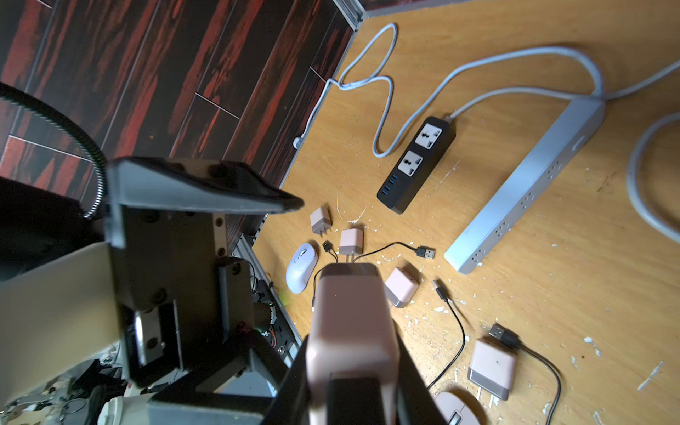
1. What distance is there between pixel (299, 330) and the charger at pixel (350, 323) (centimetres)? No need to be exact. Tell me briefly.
The distance separating pixel (299, 330) and the charger at pixel (350, 323) is roughly 50 centimetres.
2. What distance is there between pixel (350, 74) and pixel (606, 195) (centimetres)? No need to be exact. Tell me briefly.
The distance separating pixel (350, 74) and pixel (606, 195) is roughly 56 centimetres.
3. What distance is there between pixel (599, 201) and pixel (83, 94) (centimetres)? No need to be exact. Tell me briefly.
The distance separating pixel (599, 201) and pixel (83, 94) is roughly 85 centimetres.
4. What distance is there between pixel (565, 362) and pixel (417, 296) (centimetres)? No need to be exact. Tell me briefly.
The distance separating pixel (565, 362) and pixel (417, 296) is roughly 17 centimetres.
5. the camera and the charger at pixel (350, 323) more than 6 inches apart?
No
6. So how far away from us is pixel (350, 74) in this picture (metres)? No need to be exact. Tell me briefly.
Pixel (350, 74) appears at a camera distance of 0.63 metres.
